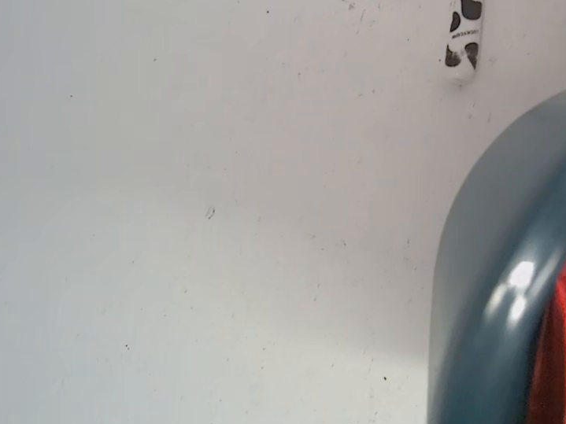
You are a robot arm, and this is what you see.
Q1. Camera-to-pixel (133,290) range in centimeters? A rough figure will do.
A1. 30 cm

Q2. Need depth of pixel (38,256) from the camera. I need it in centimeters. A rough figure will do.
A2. 32 cm

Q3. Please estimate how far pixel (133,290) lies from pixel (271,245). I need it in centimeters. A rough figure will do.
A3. 7 cm

